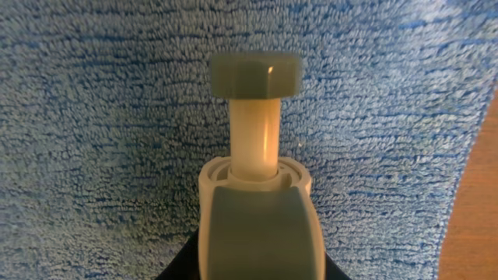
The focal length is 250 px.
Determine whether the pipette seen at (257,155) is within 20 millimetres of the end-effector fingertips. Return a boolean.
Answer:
False
